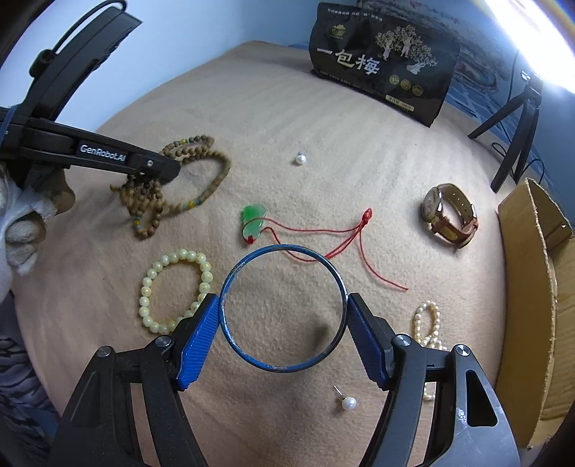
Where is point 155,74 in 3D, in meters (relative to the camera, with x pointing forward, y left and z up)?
(0.297, 0.259, 0.332)

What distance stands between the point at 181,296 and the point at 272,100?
25.8cm

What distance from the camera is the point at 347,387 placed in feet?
0.350

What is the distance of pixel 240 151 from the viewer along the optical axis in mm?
201

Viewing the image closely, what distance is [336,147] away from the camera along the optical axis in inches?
8.07

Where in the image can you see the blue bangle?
(230,280)

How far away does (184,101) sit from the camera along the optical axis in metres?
0.265

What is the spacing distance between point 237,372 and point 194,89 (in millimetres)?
391

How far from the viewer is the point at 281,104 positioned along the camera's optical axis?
0.815 ft

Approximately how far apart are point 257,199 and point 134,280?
11.8 cm

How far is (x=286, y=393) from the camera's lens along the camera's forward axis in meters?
0.107

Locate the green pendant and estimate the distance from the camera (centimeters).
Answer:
(252, 224), 15.9 centimeters

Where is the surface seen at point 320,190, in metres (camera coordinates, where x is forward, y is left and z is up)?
(0.176, -0.030, 0.039)

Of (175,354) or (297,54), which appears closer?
(175,354)

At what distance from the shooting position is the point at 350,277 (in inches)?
5.51

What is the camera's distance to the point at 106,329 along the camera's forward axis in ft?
0.397

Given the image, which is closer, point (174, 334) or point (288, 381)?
point (174, 334)

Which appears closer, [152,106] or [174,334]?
[174,334]

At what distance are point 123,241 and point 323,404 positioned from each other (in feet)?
0.645
